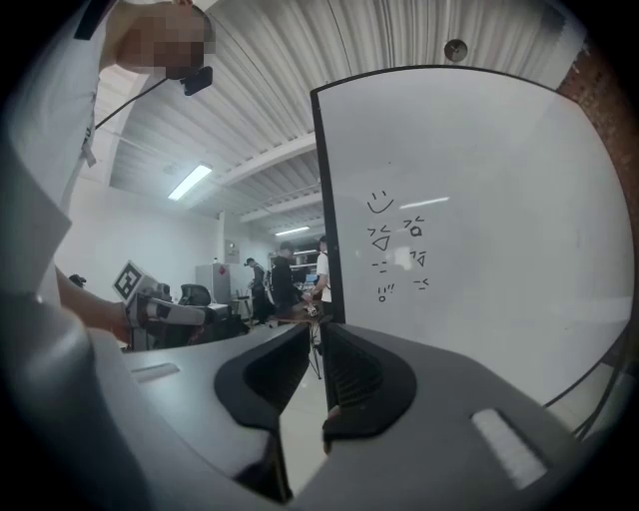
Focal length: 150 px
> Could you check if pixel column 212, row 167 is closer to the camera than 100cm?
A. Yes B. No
B
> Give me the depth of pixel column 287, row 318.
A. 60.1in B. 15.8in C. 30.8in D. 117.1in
A
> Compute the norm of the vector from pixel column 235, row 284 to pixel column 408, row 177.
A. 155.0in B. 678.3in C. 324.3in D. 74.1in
A
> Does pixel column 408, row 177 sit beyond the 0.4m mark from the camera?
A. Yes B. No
B
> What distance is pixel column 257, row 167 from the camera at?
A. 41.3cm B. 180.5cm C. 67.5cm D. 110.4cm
B
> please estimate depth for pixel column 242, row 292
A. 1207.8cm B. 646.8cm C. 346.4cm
C
